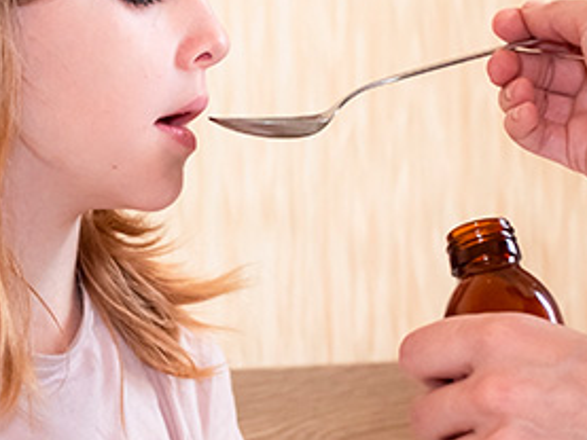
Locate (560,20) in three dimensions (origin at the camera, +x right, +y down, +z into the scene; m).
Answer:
(0.18, -0.13, 1.12)

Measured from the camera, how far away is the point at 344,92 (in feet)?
5.89

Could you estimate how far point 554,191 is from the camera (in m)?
2.01

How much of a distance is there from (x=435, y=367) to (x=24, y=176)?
1.40 ft

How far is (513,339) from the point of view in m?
0.71

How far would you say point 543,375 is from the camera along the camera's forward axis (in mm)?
702

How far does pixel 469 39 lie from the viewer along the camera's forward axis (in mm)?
1910

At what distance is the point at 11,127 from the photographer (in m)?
1.03

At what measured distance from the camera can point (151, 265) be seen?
1.25 m

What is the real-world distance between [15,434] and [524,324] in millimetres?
440

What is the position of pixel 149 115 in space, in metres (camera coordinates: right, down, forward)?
(-0.09, -0.07, 1.04)

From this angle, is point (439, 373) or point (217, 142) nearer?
point (439, 373)

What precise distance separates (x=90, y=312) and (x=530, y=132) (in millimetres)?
333

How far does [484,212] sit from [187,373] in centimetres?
85

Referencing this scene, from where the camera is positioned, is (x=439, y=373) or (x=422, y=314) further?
(x=422, y=314)

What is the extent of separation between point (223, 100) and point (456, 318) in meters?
0.95

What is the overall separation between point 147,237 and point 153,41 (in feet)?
1.36

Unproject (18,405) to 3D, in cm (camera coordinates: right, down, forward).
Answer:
(-18, 12, 104)

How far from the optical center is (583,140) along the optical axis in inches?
45.2

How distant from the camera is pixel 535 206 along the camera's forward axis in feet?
6.54

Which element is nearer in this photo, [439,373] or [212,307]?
[439,373]
